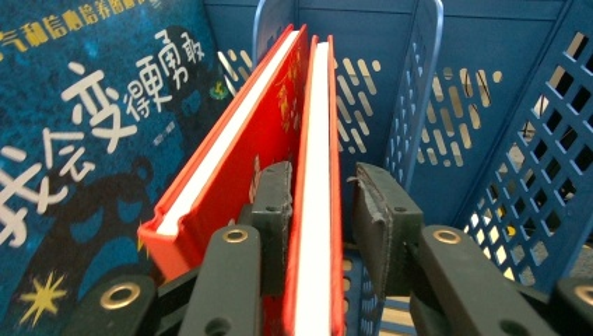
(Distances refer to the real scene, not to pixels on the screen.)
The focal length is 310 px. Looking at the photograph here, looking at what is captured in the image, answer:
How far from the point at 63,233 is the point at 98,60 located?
0.250ft

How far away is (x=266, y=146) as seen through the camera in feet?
0.411

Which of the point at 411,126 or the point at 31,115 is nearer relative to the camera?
the point at 31,115

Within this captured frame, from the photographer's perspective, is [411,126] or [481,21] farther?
[481,21]

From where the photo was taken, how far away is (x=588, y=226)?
14.0 centimetres

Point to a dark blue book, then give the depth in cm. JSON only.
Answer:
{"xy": [84, 140], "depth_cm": 13.0}

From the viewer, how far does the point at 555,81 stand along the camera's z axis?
178 mm

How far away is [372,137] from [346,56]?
74 mm

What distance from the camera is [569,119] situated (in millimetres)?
160

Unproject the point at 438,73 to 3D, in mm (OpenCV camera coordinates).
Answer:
(101, -67, 214)

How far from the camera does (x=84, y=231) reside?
13.1cm

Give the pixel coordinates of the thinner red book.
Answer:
(315,174)

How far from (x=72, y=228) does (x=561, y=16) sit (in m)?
0.278

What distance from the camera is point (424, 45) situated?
6.03 inches

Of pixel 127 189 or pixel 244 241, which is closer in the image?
pixel 244 241

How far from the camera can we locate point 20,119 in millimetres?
106

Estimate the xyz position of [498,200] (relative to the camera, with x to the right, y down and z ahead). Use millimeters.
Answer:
(151, 24, 224)

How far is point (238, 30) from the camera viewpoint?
0.229 m
